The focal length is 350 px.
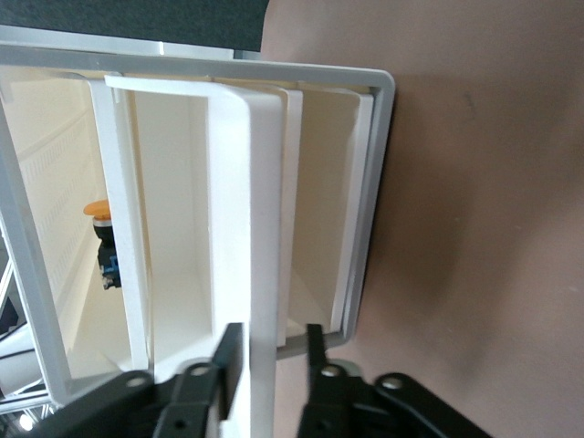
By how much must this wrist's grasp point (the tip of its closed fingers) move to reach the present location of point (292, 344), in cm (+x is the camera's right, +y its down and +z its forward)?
(0.8, 6.5, 20.6)

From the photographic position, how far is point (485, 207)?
0.221 m

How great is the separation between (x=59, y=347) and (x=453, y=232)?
318 millimetres

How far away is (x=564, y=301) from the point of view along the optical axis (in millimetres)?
180

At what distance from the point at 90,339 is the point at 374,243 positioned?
0.291m

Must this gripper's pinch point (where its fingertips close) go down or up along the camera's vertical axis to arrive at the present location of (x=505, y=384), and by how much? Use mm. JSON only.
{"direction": "down", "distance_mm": 37}

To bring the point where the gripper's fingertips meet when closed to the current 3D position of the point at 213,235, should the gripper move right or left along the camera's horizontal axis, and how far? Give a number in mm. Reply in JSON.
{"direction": "left", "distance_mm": 54}

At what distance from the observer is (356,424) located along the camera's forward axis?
10.8cm

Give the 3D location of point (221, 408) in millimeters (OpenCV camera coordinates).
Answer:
(-26, 65, 122)

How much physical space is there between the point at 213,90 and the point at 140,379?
0.117 metres

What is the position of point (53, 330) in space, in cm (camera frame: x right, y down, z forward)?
(-19.0, 8.5, 27.5)

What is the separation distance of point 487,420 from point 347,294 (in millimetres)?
167

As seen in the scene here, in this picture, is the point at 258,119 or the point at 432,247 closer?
the point at 258,119

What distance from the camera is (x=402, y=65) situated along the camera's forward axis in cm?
28.7

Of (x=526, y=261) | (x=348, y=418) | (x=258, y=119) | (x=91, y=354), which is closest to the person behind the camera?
(x=348, y=418)

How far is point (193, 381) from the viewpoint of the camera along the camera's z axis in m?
0.112

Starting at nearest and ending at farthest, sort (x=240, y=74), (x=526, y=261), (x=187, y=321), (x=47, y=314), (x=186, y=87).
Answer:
1. (x=186, y=87)
2. (x=526, y=261)
3. (x=240, y=74)
4. (x=47, y=314)
5. (x=187, y=321)

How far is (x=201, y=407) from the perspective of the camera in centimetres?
9.2

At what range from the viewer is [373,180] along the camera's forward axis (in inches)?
12.66

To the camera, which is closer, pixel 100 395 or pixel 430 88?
pixel 100 395

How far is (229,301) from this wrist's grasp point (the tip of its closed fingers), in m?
0.068

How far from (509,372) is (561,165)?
12.4cm

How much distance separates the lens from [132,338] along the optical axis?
0.298 m

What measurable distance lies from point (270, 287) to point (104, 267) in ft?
0.706

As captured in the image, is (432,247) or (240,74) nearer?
(240,74)

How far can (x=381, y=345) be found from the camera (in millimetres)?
339

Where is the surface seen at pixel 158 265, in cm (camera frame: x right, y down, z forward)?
(-18.2, 5.6, 46.9)
